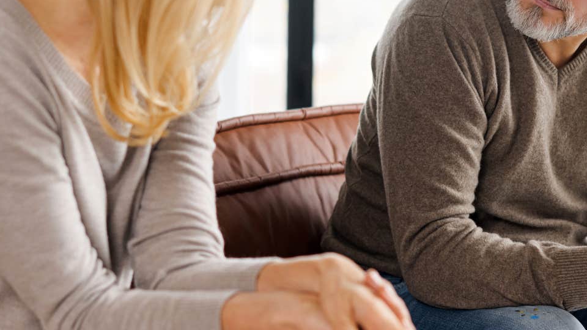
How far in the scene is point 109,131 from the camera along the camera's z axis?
137cm

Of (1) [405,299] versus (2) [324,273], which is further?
(1) [405,299]

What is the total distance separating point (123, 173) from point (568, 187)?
89 cm

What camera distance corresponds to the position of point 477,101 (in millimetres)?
1853

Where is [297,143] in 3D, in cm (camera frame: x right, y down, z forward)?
(1, -4, 232)

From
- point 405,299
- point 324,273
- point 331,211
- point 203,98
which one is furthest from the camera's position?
point 331,211

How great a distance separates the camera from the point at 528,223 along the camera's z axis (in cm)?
198

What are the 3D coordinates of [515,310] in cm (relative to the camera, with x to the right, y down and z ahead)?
(33, 22, 177)

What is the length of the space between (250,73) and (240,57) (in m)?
0.07

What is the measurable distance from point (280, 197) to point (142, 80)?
2.97ft

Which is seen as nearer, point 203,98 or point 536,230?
point 203,98

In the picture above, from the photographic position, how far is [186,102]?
4.64 feet

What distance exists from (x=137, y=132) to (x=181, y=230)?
146mm

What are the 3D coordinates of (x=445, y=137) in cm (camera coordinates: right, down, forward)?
(23, -4, 182)

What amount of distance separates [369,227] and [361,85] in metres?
2.27

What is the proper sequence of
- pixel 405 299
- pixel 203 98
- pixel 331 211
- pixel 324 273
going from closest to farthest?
1. pixel 324 273
2. pixel 203 98
3. pixel 405 299
4. pixel 331 211

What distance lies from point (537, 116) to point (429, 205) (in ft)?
0.87

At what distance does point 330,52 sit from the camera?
4085 mm

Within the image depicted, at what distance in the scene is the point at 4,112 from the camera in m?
1.26

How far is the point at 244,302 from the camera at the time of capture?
1.26 metres

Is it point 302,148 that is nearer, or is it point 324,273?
point 324,273

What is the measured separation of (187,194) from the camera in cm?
149

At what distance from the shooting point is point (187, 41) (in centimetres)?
136
